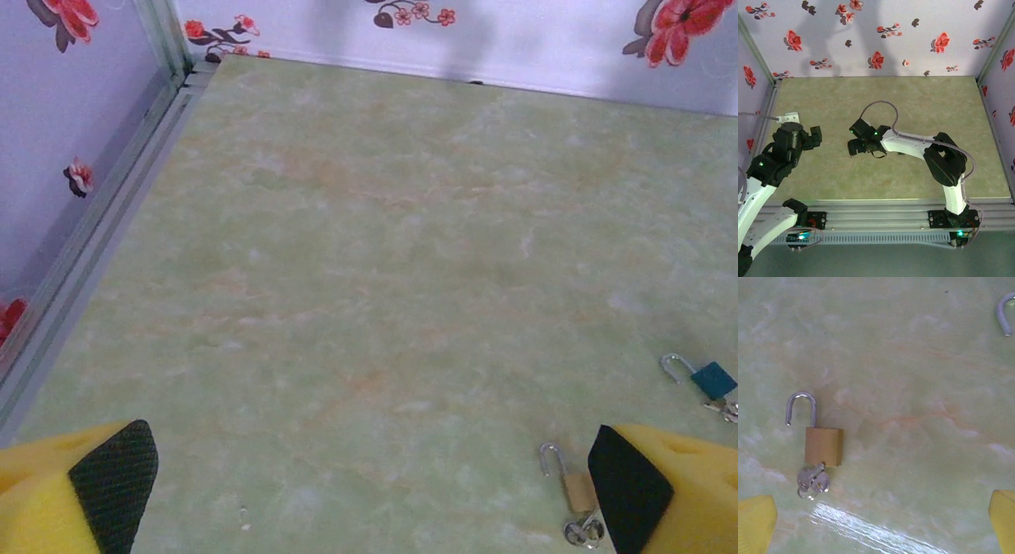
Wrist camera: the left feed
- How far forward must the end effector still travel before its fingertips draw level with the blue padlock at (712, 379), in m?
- It's 0.221 metres.
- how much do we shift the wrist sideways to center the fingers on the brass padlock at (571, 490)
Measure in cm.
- From here, 14.3 centimetres right.
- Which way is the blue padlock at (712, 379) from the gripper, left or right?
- Right, no doubt.
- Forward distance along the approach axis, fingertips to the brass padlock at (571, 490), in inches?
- Estimated 5.6 inches.
